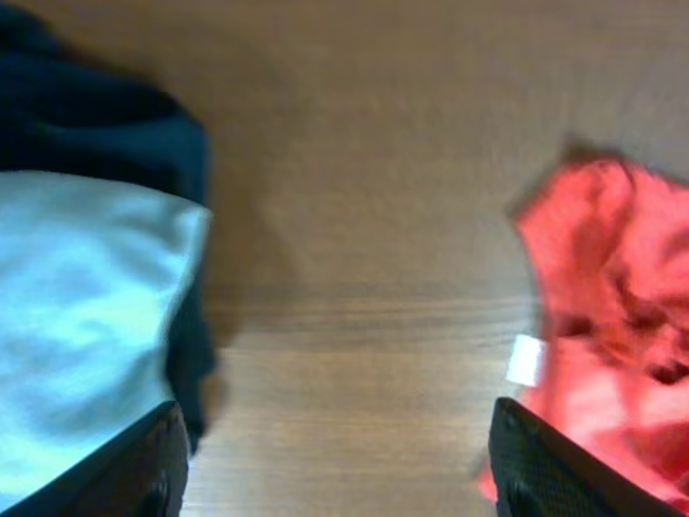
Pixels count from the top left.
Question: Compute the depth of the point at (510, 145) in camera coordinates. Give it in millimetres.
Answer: Approximately 264mm.

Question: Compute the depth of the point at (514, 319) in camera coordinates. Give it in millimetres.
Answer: Approximately 295mm.

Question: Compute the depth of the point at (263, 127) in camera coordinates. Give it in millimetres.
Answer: Approximately 264mm.

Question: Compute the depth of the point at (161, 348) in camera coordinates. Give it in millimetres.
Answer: Approximately 240mm.

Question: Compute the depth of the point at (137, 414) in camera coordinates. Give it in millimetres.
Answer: Approximately 224mm.

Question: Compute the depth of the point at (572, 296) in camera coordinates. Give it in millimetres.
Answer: Approximately 287mm.

